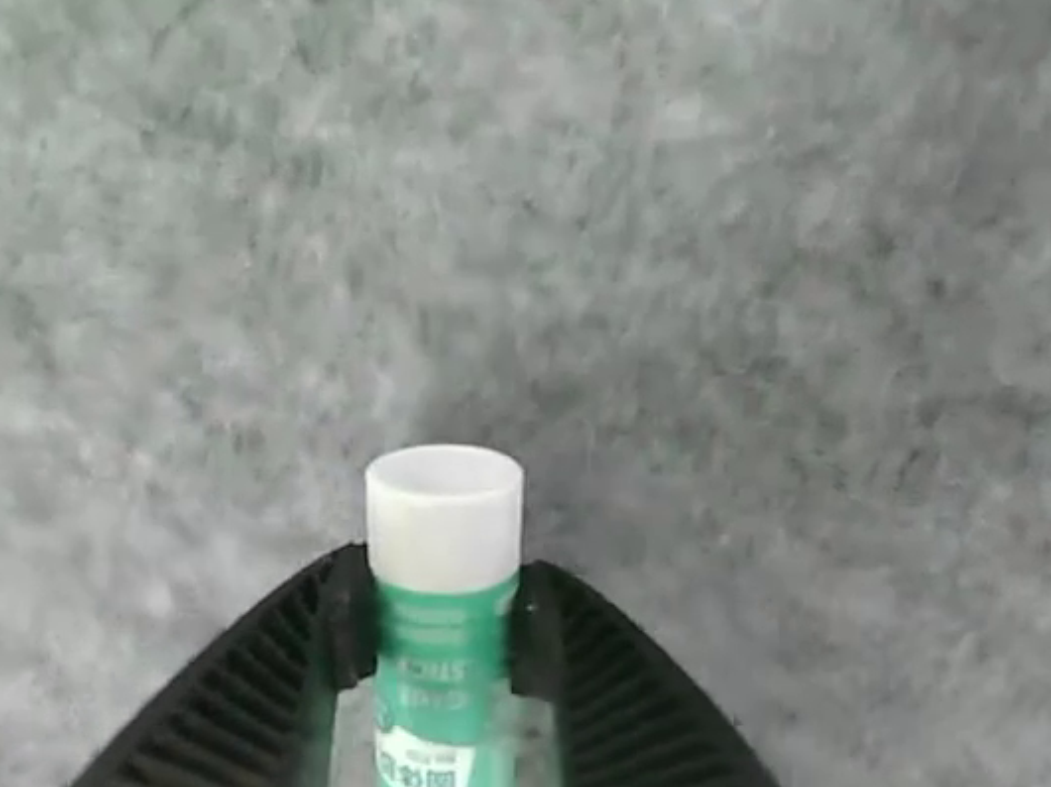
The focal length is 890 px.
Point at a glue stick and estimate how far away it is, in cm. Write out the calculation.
Pixel: (443, 504)
Edge pixels: (375, 679), (508, 679)
Apparent size = 508 − 375 = 133 px
Real size ≈ 1.8 cm
Depth = focal length × real size / apparent size = 890 × 1.8 / 133 = 12.0 cm
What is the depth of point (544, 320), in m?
0.13
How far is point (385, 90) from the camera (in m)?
0.12
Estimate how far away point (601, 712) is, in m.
0.10
